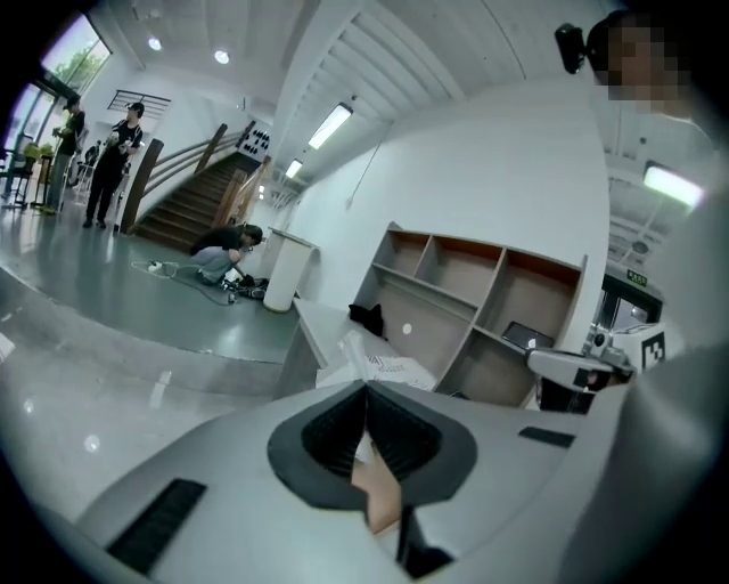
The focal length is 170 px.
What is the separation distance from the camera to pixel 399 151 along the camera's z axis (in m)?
1.330

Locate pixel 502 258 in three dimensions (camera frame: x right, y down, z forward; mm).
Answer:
(455, -116, 470)

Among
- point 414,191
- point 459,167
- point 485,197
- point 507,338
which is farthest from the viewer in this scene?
point 414,191

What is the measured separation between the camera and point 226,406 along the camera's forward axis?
0.743m

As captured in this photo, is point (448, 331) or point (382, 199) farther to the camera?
point (382, 199)

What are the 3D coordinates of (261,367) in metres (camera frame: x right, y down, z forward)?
(-0.629, 0.453, 0.910)

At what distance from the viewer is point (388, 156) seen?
56.59 inches

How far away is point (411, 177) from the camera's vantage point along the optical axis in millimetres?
1115

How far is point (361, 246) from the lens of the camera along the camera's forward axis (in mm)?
1374

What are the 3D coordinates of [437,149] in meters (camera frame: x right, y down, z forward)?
(0.530, -1.038, 0.970)

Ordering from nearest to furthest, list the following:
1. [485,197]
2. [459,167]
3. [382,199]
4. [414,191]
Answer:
[485,197] < [459,167] < [414,191] < [382,199]

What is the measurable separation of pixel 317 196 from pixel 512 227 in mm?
3223

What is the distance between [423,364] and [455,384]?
171 mm

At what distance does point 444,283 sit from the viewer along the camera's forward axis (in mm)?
751

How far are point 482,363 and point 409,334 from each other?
0.363 meters

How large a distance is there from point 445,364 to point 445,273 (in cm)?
41.0

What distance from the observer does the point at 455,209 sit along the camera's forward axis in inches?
31.40

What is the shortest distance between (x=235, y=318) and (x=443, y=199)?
1.682 meters

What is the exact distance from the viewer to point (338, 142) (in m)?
2.343

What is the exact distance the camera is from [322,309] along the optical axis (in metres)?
0.932

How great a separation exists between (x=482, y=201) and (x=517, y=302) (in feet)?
1.698

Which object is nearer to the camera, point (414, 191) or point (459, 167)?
point (459, 167)

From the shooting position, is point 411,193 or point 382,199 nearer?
point 411,193
